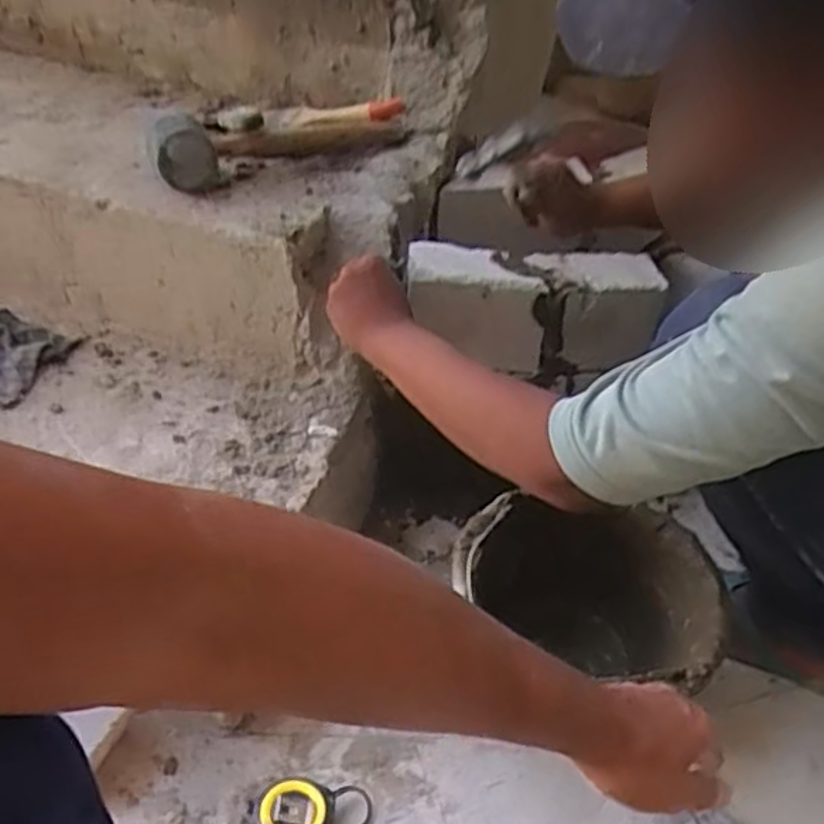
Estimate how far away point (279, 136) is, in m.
0.93
